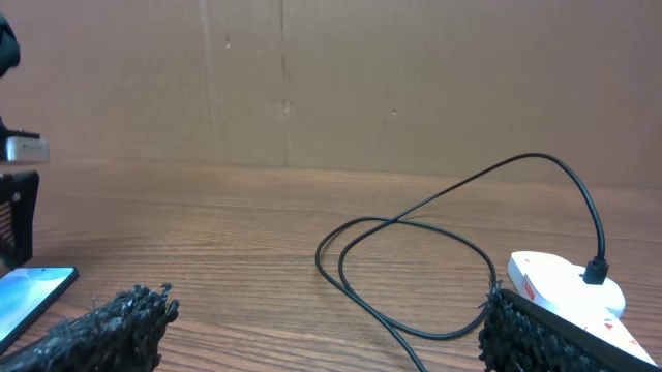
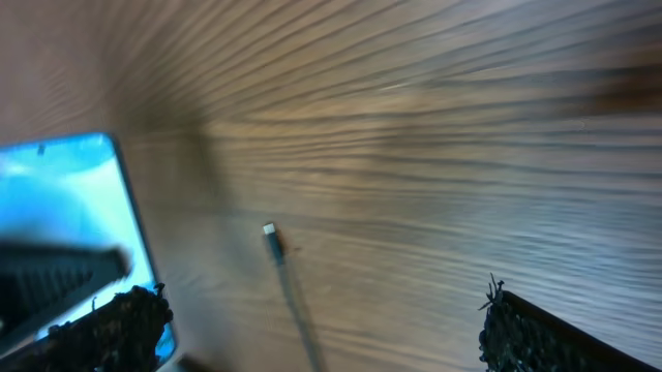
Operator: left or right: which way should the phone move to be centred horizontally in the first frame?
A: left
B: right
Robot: B
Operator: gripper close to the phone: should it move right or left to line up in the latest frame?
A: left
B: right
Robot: A
